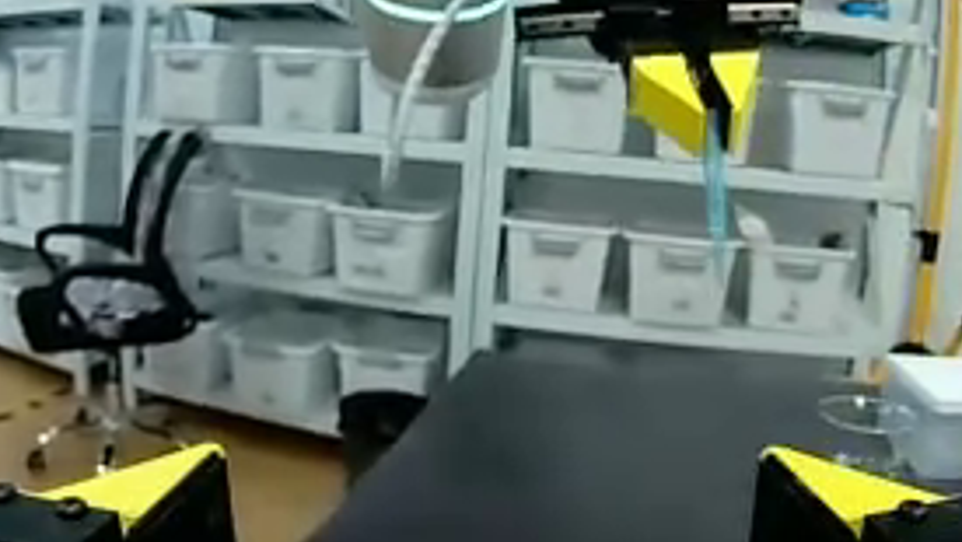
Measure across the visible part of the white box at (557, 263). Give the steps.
True size: about 25.4 cm
Edges: (509, 260), (606, 268)
Size in pixels = sqrt((606 - 509)^2 + (268 - 260)^2) = 97 px
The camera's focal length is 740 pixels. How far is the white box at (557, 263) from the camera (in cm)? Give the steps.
Distance = focal length * true size / size in pixels = 740 * 25.4 / 97 = 193.8 cm
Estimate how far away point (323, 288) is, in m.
2.009
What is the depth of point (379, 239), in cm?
193.9
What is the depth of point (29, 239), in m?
2.274
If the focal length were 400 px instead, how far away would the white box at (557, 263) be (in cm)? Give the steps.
Distance = focal length * true size / size in pixels = 400 * 25.4 / 97 = 104.7 cm
